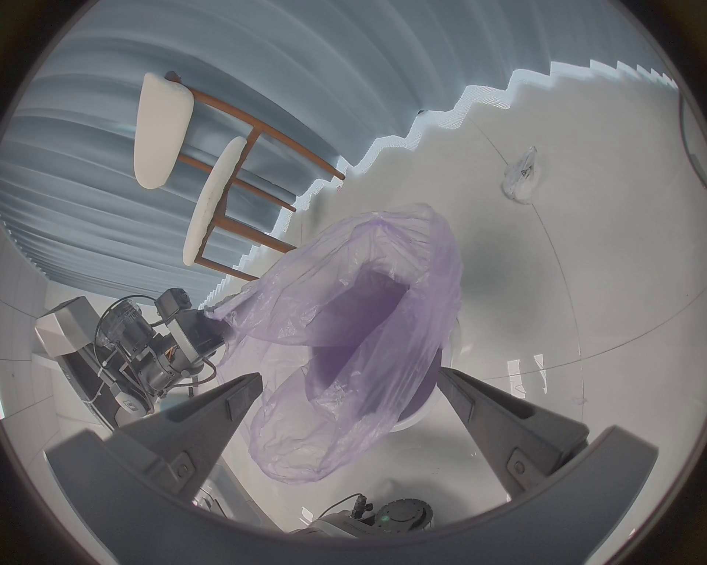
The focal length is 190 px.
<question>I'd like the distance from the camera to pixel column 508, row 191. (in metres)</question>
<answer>0.325 m</answer>
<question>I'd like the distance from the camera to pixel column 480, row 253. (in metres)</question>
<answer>0.374 m</answer>
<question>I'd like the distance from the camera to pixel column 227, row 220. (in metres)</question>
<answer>0.357 m</answer>
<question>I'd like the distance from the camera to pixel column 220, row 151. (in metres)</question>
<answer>0.555 m</answer>
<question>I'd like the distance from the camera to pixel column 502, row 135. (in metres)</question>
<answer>0.348 m</answer>
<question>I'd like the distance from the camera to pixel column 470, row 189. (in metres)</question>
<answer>0.406 m</answer>
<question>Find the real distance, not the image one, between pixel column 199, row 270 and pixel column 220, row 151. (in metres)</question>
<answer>1.033 m</answer>
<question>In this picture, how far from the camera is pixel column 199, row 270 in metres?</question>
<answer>1.227 m</answer>
